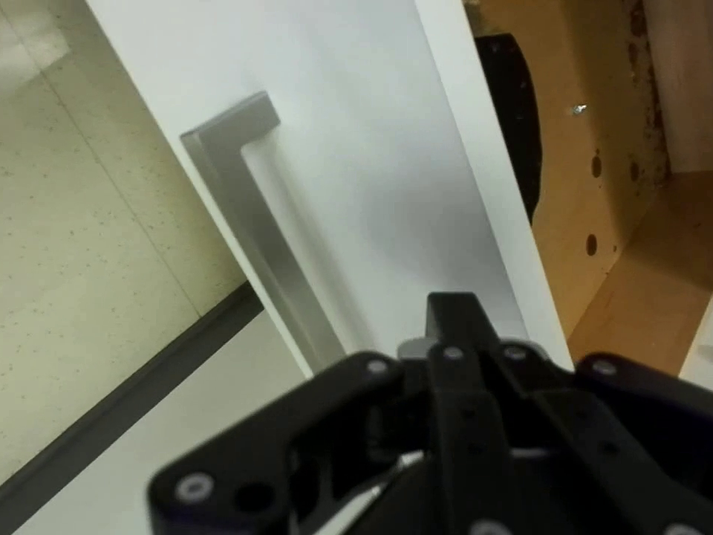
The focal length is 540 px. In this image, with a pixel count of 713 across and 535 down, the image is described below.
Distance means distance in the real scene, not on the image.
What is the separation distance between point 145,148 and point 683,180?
791 millimetres

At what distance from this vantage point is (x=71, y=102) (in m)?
0.838

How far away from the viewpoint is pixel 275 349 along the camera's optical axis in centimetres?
87.7

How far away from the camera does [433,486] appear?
3.40 inches

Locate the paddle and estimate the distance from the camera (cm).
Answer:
[517, 118], 38.4 cm

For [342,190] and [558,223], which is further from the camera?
[558,223]

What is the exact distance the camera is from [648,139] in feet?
1.908

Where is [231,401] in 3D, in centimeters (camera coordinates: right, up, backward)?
(-18.6, -19.9, -80.6)

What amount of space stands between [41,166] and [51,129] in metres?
0.058

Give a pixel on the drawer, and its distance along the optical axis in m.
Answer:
(495,172), 0.162 m

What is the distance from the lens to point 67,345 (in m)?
0.854

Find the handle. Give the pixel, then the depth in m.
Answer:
(269, 248), 0.200 m

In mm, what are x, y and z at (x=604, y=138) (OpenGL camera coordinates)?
(229, 119, -505)

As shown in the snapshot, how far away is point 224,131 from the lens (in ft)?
0.604

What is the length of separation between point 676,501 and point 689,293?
0.464m

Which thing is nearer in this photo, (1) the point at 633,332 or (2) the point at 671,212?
(1) the point at 633,332

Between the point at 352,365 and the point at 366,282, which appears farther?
the point at 366,282

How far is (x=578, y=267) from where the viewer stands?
0.482 m

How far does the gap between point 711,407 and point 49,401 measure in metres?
0.932

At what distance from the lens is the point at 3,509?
0.776 metres
